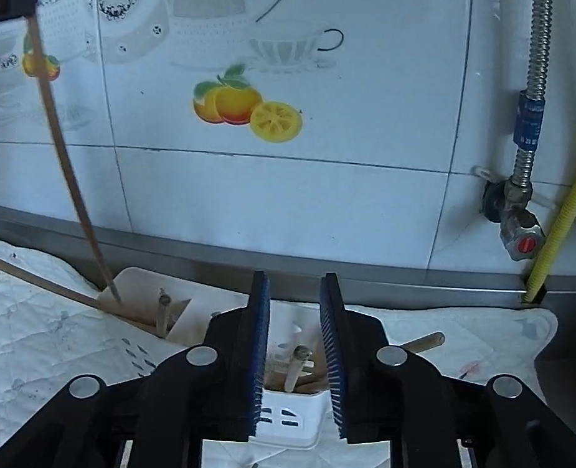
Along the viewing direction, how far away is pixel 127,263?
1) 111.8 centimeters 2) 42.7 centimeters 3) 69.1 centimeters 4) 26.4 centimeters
2
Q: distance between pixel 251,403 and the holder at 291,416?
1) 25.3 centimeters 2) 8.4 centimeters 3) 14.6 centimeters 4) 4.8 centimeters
1
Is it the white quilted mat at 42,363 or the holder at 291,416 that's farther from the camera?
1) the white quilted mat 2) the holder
1
